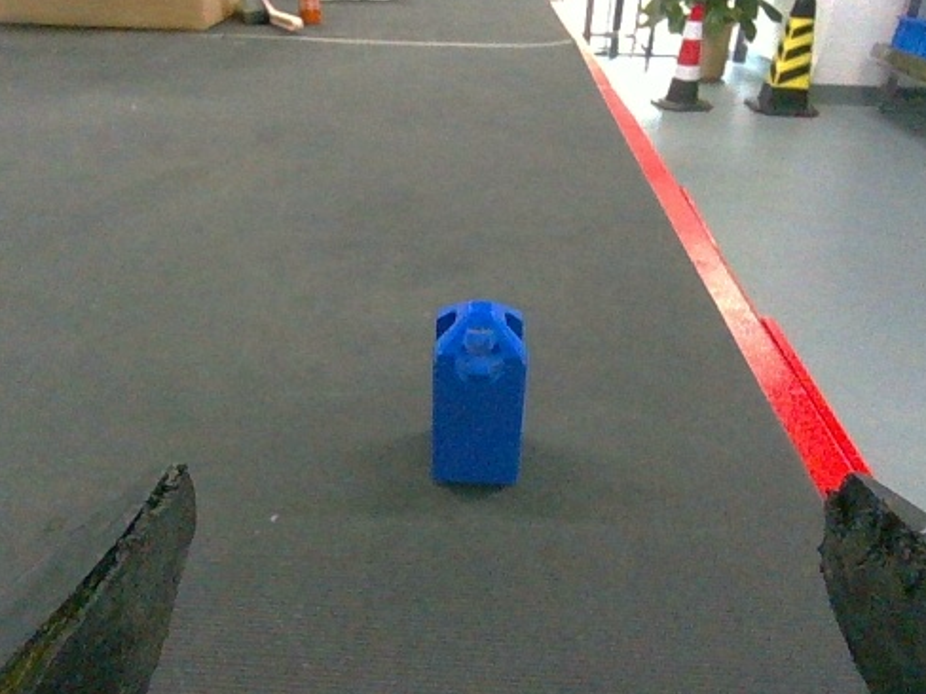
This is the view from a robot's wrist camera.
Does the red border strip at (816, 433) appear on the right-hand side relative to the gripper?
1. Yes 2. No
1.

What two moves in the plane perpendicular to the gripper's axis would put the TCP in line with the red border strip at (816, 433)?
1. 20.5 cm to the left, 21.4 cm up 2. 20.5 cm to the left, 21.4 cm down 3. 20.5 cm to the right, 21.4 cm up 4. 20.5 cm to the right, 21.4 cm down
4.

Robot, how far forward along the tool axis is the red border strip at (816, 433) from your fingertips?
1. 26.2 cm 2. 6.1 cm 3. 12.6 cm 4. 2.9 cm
1.

